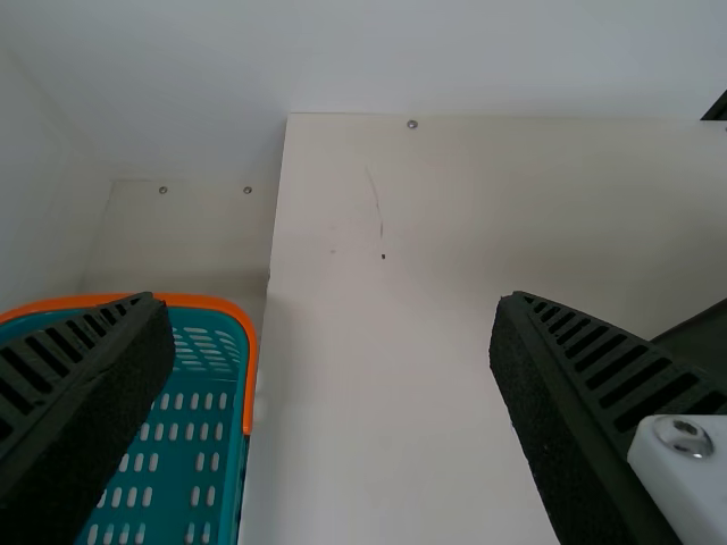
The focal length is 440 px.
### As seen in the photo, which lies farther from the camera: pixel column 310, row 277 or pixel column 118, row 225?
pixel column 118, row 225

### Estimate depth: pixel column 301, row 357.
approx. 45.3 centimetres

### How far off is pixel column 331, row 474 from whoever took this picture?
approx. 40.3 centimetres

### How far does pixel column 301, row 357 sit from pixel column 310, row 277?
approx. 9.0 centimetres

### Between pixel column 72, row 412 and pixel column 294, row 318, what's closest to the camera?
pixel column 72, row 412

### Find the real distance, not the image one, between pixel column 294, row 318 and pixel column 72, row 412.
approx. 40.1 centimetres

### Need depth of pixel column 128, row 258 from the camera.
approx. 66.2 centimetres

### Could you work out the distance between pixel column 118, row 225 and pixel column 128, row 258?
approx. 6.6 centimetres

